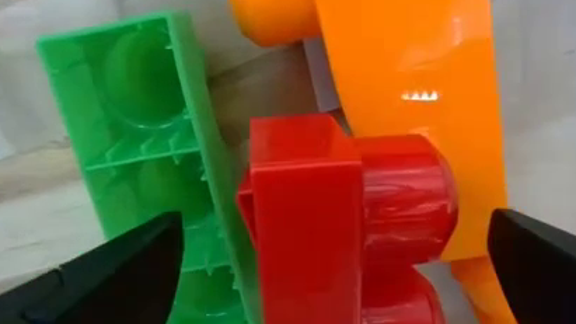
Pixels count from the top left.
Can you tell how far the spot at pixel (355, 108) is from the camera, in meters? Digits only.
0.107
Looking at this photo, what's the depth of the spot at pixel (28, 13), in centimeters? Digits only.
14.0
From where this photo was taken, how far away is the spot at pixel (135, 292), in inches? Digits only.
3.3
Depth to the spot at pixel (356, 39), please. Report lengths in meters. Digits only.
0.102
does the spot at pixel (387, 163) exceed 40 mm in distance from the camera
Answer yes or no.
yes
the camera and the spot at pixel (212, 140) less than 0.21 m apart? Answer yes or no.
yes
